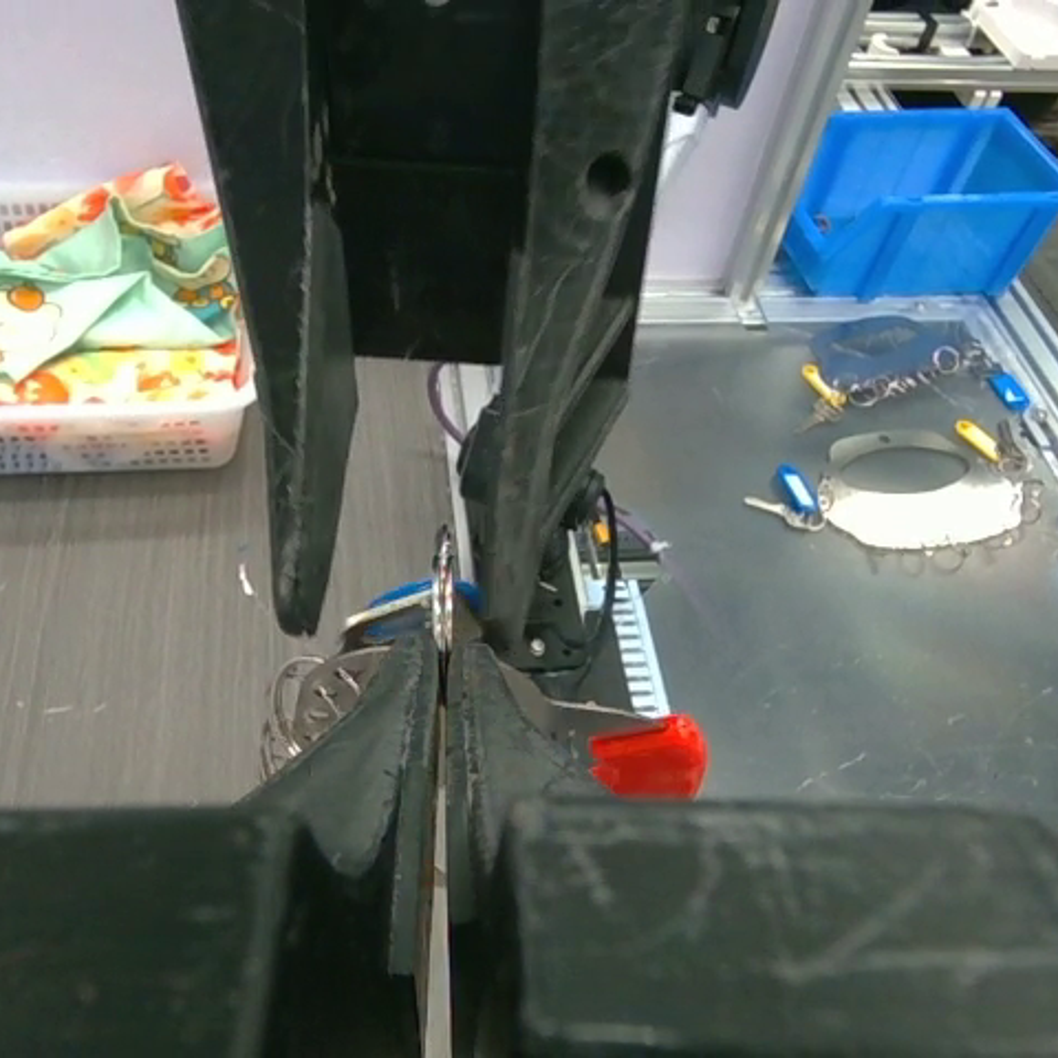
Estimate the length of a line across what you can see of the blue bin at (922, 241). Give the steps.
Real span ≈ 18.1 cm
Opposite edges: (934, 110), (940, 293)
Span in the image = √((940 − 934)² + (293 − 110)²) = 183 px
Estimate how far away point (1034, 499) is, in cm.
75.7
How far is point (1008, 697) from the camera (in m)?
0.65
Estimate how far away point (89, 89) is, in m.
0.71
